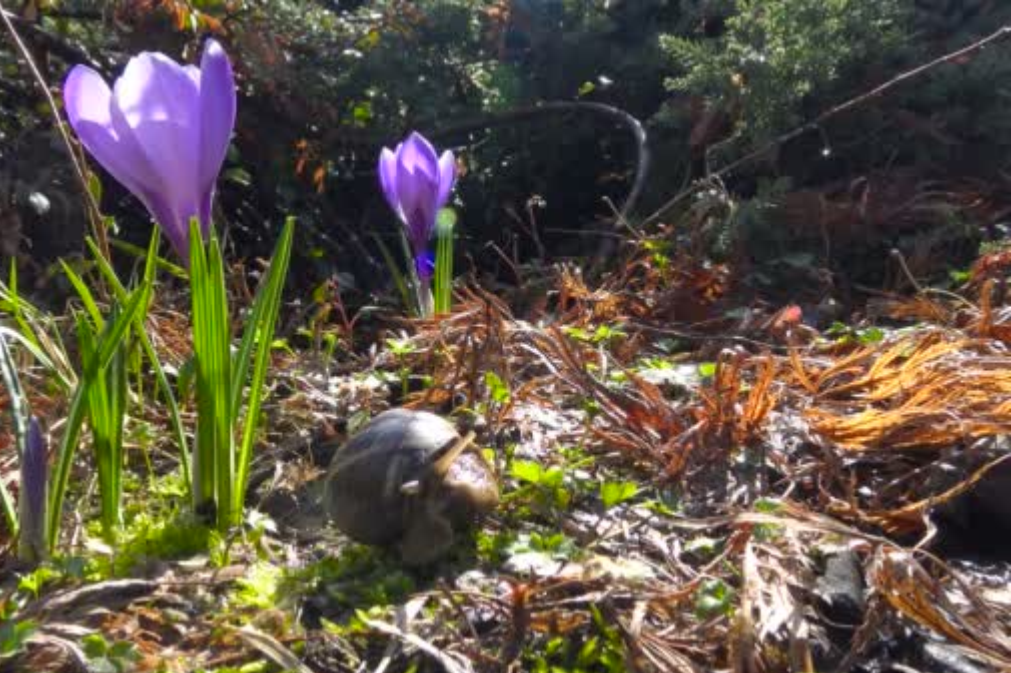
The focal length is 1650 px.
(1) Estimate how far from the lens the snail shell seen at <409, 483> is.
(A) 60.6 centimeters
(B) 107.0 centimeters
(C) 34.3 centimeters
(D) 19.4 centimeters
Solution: C
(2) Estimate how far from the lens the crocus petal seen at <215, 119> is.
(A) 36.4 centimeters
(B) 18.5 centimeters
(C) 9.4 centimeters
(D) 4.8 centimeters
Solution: A
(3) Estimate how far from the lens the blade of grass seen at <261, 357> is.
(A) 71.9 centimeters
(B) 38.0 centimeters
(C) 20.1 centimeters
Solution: B
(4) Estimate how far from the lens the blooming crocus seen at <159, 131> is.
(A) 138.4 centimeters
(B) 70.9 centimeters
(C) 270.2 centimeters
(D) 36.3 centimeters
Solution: D
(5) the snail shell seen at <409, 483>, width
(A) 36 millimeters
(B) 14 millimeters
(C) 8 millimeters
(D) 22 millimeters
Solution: A
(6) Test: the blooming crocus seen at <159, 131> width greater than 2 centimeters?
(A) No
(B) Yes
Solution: B
